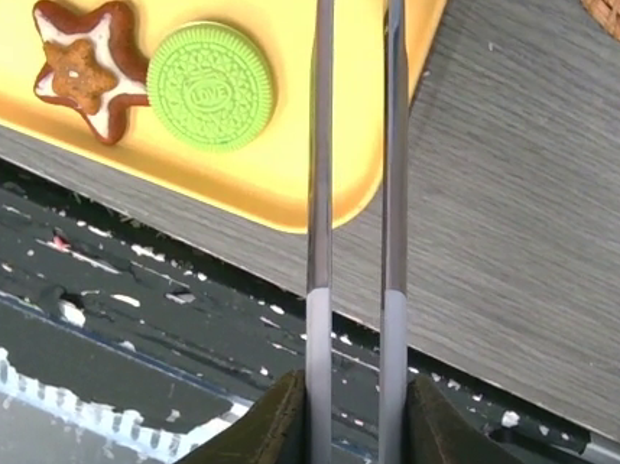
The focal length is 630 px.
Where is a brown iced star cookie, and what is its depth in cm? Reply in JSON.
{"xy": [91, 78], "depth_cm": 22.0}
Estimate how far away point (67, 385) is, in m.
0.328
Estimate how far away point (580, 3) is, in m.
0.197
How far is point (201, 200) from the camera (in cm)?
24.2
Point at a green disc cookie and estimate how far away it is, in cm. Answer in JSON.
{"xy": [210, 75], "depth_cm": 21.7}
